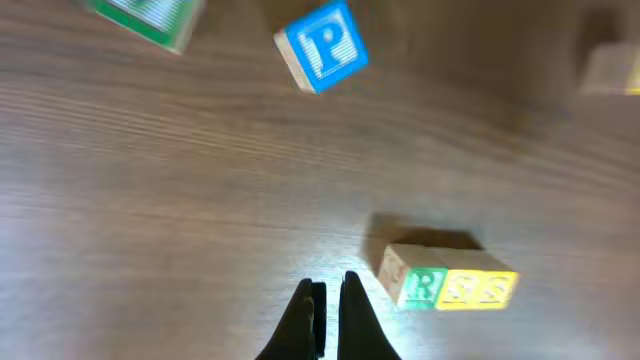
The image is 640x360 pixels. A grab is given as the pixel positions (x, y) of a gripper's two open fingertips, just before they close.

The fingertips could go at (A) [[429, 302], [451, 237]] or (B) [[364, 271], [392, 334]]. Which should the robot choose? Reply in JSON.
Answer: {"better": "A", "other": "slips"}

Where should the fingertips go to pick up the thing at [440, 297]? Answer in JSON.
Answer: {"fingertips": [[427, 311], [461, 227]]}

